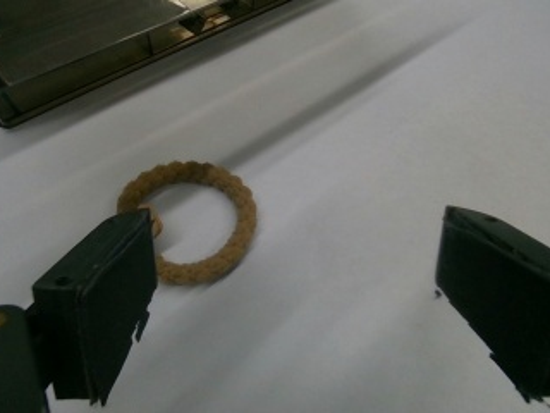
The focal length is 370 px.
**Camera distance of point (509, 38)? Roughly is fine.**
25 centimetres

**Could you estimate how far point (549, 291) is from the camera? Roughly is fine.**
7 centimetres

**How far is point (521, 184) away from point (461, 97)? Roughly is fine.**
6 centimetres

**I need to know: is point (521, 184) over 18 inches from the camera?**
No

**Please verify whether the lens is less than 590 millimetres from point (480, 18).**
Yes

